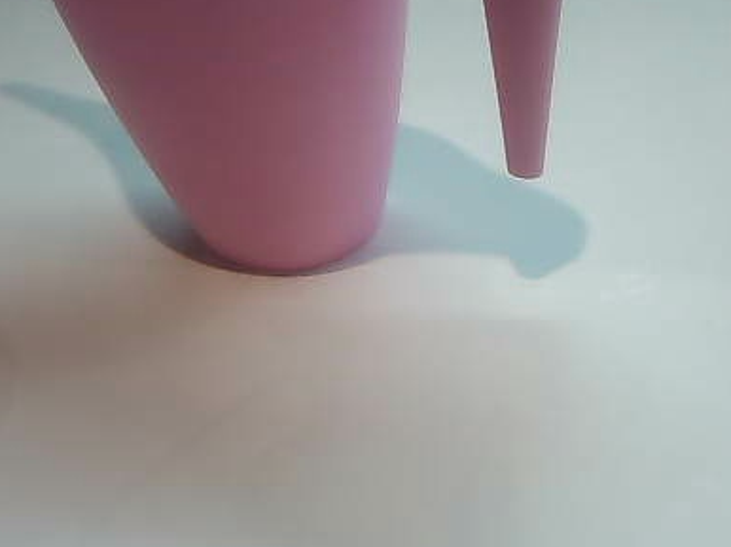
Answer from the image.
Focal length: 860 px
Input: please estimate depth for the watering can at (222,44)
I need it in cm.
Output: 24.8 centimetres
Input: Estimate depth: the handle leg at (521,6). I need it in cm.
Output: 25.4 centimetres
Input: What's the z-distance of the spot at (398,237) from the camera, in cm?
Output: 37.5 centimetres
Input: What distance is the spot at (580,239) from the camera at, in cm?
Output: 35.3 centimetres
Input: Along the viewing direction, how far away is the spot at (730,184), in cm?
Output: 36.9 centimetres
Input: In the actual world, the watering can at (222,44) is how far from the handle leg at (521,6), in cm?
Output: 8.7 centimetres
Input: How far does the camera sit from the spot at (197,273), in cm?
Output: 37.7 centimetres
